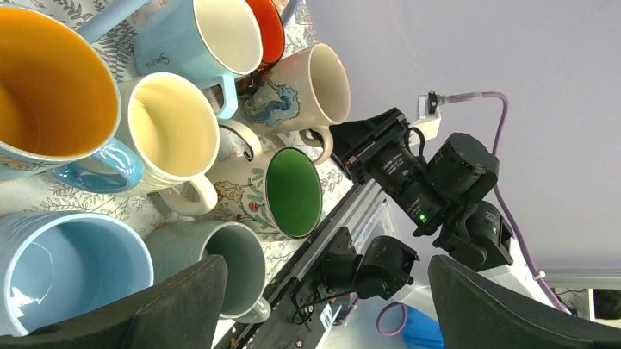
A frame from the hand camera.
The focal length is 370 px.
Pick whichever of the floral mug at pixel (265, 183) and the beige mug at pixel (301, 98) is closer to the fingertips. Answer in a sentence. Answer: Between the floral mug at pixel (265, 183) and the beige mug at pixel (301, 98), my fingertips are closest to the floral mug.
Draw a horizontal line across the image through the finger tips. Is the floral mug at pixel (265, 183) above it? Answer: Yes.
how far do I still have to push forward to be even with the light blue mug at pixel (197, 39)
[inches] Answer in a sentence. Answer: The approach-axis offset between the TCP and the light blue mug at pixel (197, 39) is 8.9 in.
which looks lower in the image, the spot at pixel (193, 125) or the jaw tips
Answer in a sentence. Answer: The jaw tips are lower in the image.
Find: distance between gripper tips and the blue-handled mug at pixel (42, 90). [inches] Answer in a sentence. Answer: The blue-handled mug at pixel (42, 90) sits 9.8 in from the gripper's fingertips.
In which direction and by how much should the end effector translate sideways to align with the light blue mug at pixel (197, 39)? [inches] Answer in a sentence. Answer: The horizontal offset in the image from the tool tip to the light blue mug at pixel (197, 39) is 4.5 in left.
